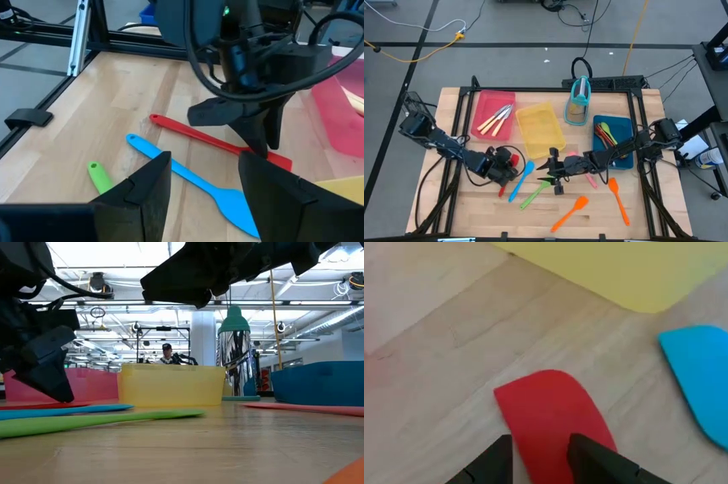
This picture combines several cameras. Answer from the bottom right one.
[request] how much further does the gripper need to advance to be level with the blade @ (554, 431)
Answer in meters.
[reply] 0.005 m.
